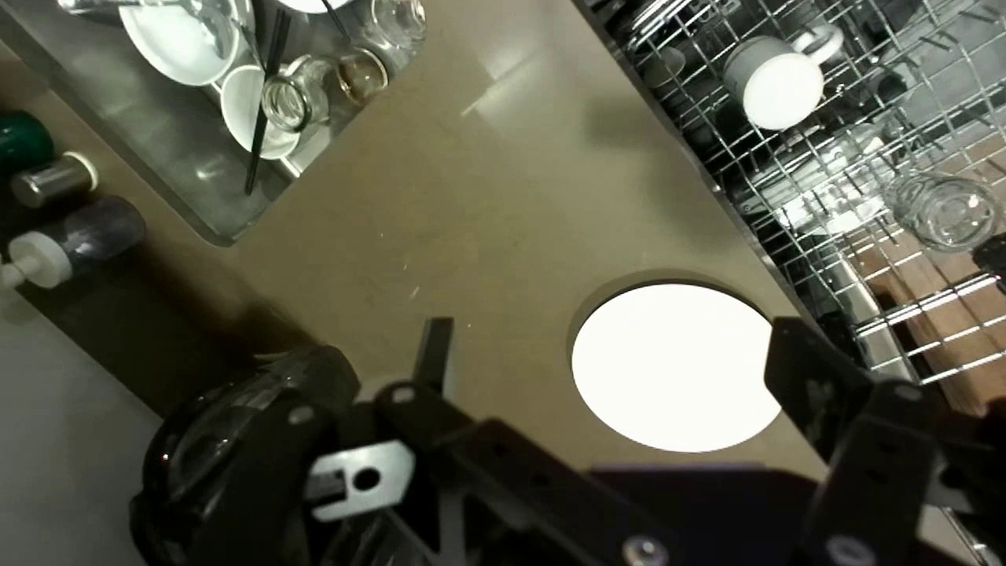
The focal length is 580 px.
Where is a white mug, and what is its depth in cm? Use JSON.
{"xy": [773, 77], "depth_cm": 60.9}
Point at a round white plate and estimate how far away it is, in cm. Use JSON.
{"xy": [672, 340], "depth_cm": 55.6}
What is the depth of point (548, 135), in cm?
48.8
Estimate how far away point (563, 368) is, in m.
0.61
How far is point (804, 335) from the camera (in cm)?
14.4
